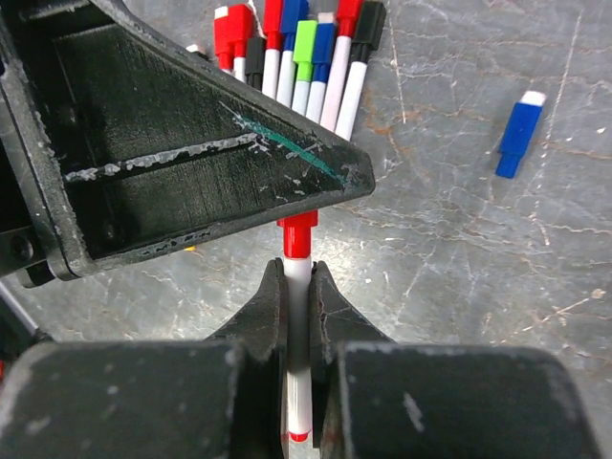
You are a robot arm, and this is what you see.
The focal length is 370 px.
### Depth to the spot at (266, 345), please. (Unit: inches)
2.7

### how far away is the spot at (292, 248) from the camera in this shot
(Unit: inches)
4.7

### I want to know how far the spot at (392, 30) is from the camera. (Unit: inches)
8.4

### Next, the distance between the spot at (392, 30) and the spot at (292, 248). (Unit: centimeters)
16.2

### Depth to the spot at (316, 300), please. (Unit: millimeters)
101

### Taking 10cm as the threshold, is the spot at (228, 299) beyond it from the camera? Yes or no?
Yes.

